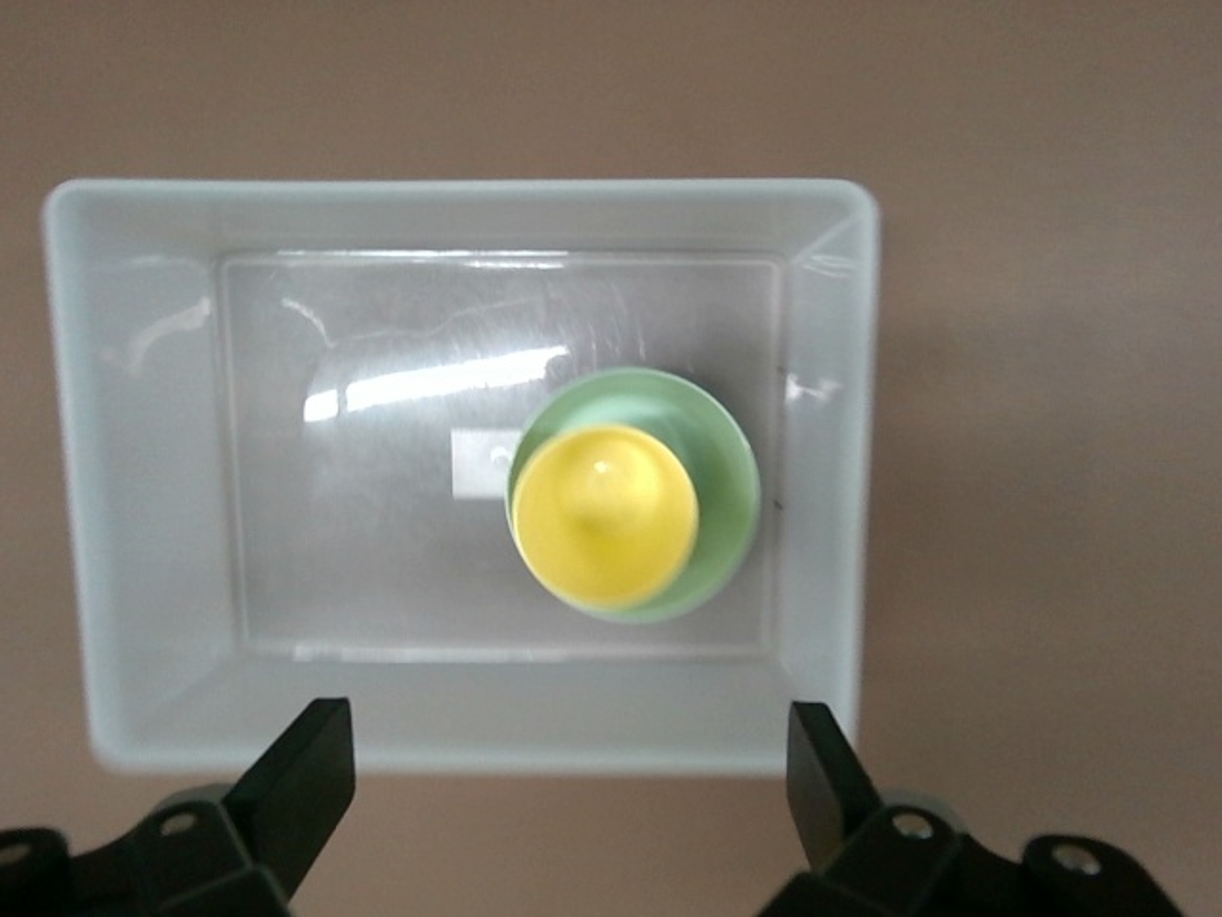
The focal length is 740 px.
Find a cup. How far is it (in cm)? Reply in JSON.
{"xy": [606, 512], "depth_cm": 30.7}
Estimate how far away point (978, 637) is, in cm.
40.5
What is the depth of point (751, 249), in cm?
37.1
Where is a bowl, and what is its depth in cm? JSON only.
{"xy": [722, 478], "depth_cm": 34.5}
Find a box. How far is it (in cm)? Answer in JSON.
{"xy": [459, 190], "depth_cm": 27.8}
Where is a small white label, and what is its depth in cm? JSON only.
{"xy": [478, 459], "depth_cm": 39.1}
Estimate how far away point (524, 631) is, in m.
0.404
